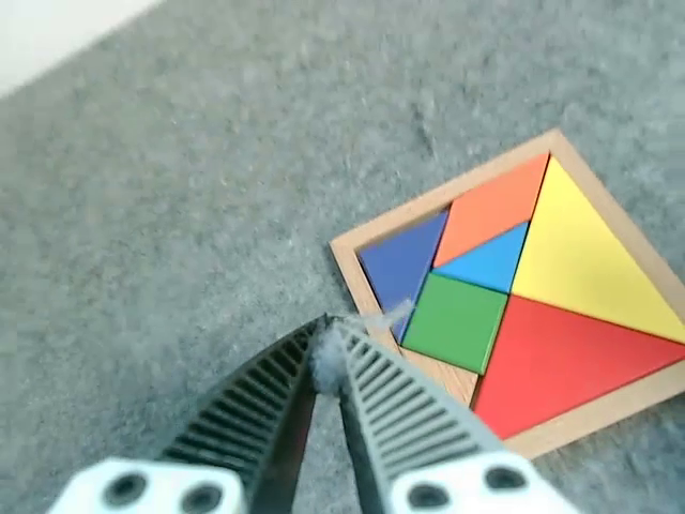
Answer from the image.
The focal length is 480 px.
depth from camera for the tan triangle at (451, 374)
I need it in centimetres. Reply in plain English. 19.8cm from the camera.
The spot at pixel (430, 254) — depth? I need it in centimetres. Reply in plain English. Depth: 21.8cm.
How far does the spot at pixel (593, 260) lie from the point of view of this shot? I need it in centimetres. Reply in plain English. It's roughly 20.0cm from the lens.
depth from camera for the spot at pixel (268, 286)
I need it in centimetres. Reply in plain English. Looks like 24.4cm.
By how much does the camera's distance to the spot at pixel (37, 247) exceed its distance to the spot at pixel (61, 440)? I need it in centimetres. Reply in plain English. The spot at pixel (37, 247) is farther by 5.4cm.
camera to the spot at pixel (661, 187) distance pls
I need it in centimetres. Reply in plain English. The depth is 21.2cm.
